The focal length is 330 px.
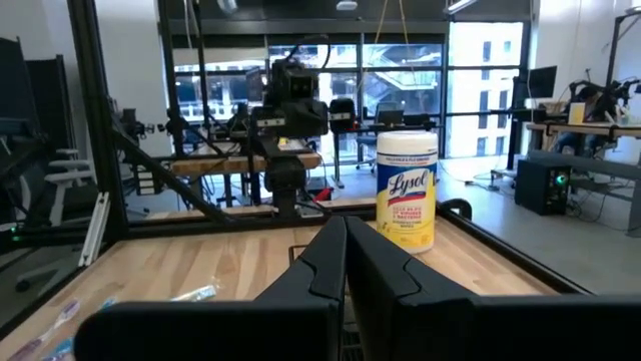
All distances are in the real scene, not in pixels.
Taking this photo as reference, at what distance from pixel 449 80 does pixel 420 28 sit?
0.875m

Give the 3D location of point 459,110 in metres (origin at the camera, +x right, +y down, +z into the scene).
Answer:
(2.155, -1.025, 4.982)

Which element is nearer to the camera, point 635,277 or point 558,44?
point 635,277

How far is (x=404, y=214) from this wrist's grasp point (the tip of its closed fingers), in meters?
0.480

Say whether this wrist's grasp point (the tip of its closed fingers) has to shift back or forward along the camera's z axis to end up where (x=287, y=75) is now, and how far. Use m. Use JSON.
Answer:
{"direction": "forward", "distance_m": 0.411}

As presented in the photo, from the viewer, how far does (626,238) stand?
7.993ft

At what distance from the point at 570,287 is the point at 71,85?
4137 mm

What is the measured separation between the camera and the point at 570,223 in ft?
8.976

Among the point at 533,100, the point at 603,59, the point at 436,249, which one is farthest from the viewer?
the point at 603,59

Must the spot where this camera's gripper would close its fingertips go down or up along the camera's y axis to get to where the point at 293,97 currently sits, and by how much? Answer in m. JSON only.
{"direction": "up", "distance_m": 0.150}

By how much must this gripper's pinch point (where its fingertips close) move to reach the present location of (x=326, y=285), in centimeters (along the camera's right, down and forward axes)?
(-0.9, 0.2, -4.6)

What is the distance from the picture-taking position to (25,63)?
302.4 cm

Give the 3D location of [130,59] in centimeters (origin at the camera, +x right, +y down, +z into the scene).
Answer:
(-201.6, -126.3, 346.2)

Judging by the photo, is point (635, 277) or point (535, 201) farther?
point (535, 201)

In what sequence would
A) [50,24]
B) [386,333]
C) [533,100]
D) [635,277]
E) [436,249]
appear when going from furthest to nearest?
1. [533,100]
2. [50,24]
3. [635,277]
4. [436,249]
5. [386,333]

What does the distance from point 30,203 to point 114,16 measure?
2377mm

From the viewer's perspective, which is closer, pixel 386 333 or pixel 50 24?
pixel 386 333

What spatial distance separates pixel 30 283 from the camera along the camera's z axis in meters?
2.075

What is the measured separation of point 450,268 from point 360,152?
4.089 meters

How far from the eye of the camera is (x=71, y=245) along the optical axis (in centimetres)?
69.0

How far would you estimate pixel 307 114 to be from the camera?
0.535 meters

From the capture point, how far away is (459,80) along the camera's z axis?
487.1 centimetres

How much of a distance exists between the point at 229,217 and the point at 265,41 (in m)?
4.268

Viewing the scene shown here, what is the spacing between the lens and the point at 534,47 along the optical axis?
4.552 meters

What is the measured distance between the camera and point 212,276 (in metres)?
0.533

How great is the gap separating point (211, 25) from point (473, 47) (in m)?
3.762

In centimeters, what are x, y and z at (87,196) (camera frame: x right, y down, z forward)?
(-143.1, 11.4, 199.8)
